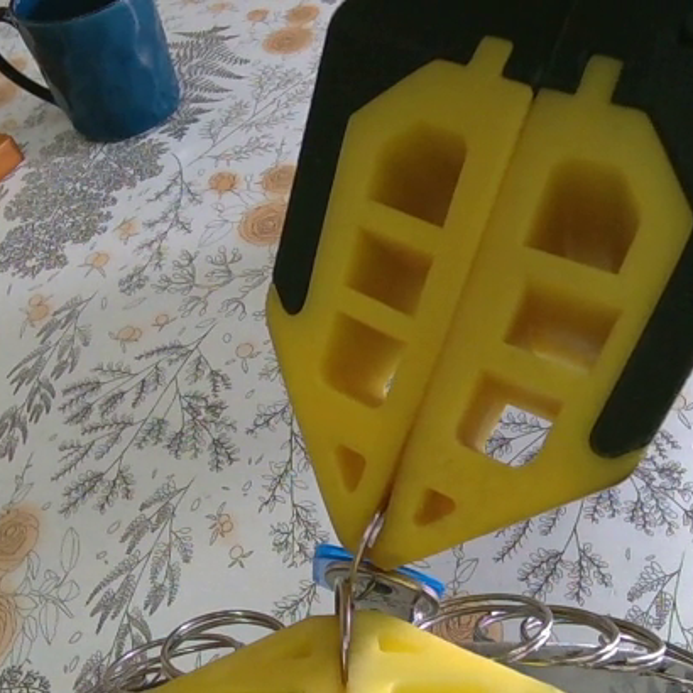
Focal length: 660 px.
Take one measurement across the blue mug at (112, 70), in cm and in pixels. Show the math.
Physical size ~ 12.0 cm
Endpoints: (0, 70), (174, 70)
Size in pixels = 174 - 0 = 174 px
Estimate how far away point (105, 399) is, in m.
0.329
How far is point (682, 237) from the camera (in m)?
0.064
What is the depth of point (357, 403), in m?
0.084
